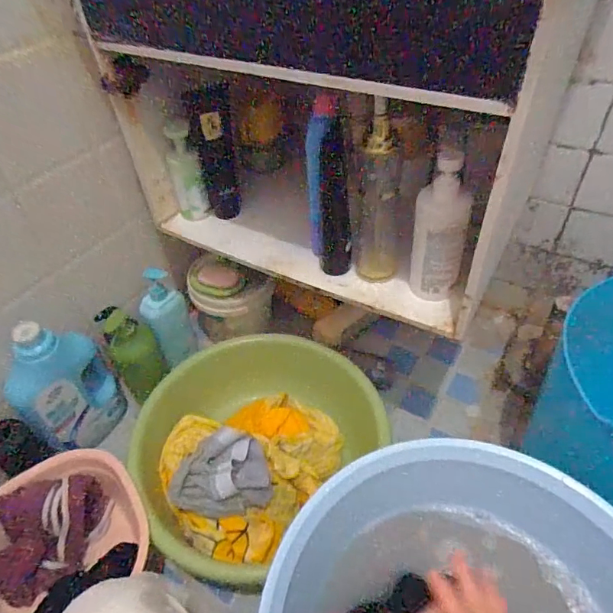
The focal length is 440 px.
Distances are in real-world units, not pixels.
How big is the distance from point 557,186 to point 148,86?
2.407ft

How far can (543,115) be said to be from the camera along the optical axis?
0.773 m

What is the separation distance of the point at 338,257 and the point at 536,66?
0.462 meters

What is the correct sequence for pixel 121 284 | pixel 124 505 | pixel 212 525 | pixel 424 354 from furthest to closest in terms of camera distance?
pixel 424 354 > pixel 121 284 > pixel 124 505 > pixel 212 525

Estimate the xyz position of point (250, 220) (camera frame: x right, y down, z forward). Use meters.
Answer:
(-0.102, -0.156, 0.809)

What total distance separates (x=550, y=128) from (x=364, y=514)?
0.711 m

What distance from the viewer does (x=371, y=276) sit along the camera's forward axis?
67.2 cm

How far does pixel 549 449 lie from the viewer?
0.853 m

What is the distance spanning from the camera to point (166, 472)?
0.743m

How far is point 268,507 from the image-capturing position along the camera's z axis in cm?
68.2

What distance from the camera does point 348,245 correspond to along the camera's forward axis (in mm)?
664

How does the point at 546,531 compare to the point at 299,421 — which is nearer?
the point at 546,531

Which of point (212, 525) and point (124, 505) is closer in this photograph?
point (212, 525)

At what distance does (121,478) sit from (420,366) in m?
0.619

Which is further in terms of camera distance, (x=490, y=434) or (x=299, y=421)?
(x=490, y=434)

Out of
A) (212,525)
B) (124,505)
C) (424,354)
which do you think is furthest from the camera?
(424,354)

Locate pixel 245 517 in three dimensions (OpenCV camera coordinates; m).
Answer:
(-0.090, 0.314, 0.660)

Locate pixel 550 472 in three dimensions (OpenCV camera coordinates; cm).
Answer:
(26.8, 18.2, 48.7)

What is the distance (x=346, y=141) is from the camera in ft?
1.910

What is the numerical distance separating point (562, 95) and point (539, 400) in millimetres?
555

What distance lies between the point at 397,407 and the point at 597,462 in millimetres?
362

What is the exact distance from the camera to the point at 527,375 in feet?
2.940

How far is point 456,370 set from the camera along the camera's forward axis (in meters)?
0.975
